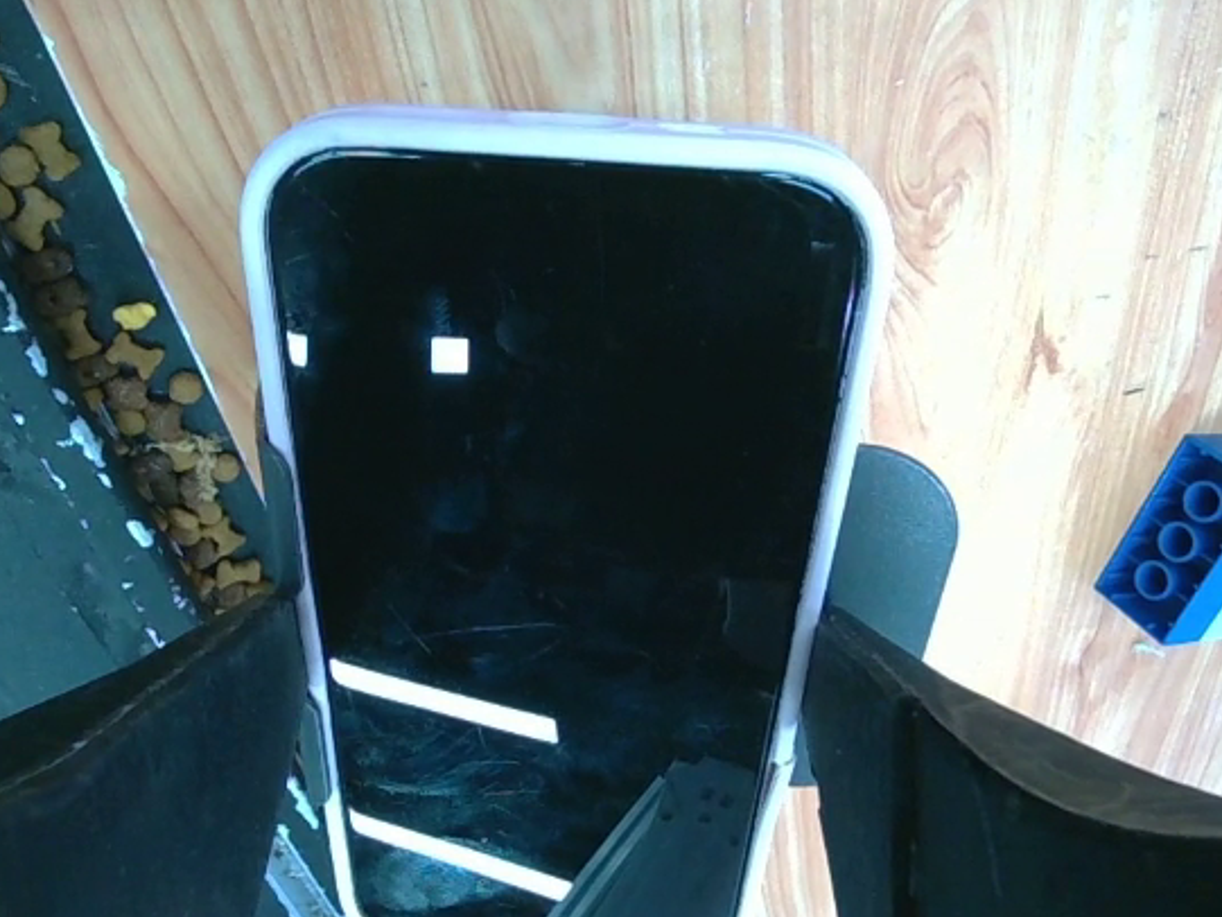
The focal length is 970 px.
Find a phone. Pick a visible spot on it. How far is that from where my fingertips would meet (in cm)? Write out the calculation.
Where the fingertips would meet: pixel (550, 613), depth: about 14.9 cm
Phone: pixel (568, 412), depth: about 11.8 cm
Ahead = object depth - fingertip depth = 11.8 - 14.9 = -3.1 cm
Right of the fingertips: about 0.3 cm
Down from the fingertips: about -2.8 cm
Total distance = sqrt(ahead^2 + right^2 + down^2) = sqrt((-3.1)^2 + 0.3^2 + (-2.8)^2) = 4.2 cm
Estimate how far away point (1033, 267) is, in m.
0.245
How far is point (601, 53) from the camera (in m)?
0.175
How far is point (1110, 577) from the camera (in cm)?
33.8
